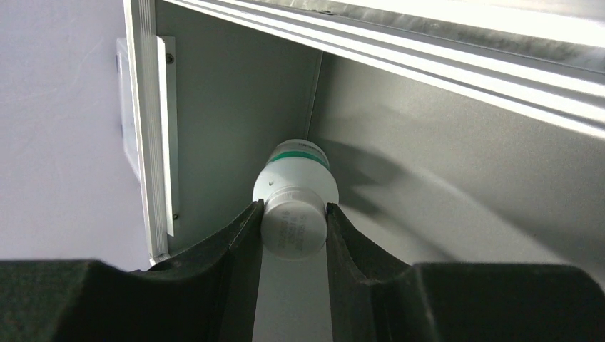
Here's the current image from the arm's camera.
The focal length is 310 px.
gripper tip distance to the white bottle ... 0.7 in
